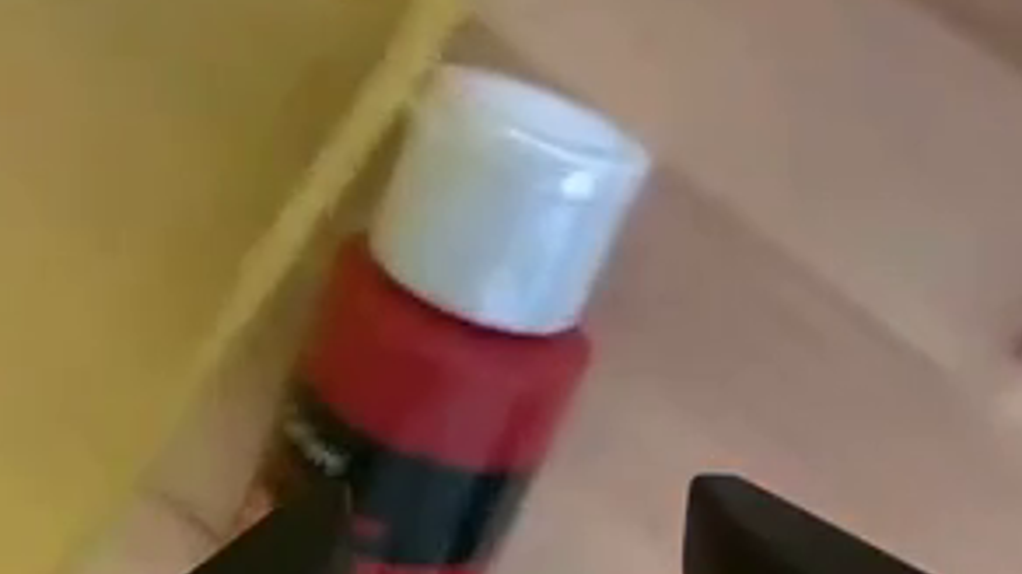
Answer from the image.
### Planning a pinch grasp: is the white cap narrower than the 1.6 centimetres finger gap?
No

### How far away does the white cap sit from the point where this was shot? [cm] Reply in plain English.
The picture puts the white cap at a depth of 13.0 centimetres.

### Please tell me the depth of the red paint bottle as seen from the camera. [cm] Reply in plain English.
The depth of the red paint bottle is 13.6 centimetres.

